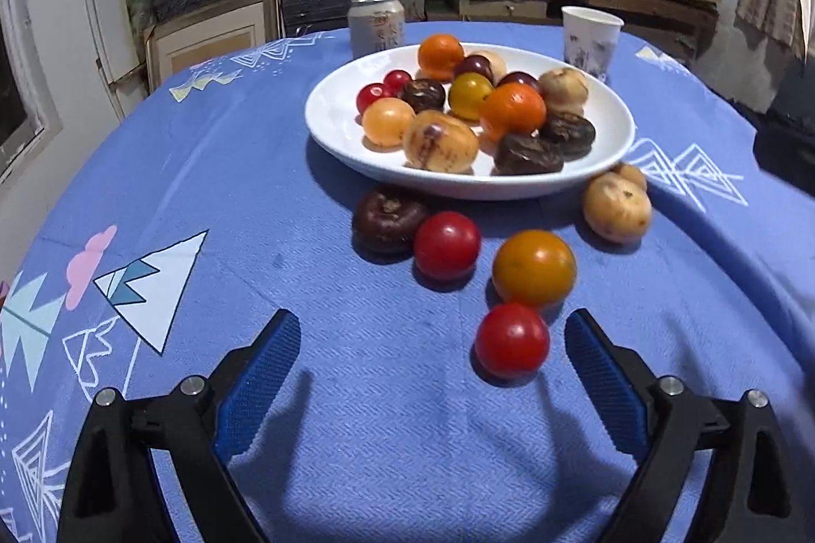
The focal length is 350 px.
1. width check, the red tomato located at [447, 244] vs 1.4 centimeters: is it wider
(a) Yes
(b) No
a
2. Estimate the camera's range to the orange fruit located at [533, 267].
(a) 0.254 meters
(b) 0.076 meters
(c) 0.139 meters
c
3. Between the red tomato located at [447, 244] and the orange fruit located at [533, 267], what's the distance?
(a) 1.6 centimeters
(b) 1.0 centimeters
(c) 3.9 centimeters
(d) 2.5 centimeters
c
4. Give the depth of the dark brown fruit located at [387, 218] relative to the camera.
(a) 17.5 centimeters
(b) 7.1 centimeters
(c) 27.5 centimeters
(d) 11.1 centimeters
a
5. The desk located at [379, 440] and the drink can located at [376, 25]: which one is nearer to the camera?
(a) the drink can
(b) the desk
b
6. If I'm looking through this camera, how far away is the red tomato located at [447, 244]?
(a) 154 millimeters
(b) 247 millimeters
a
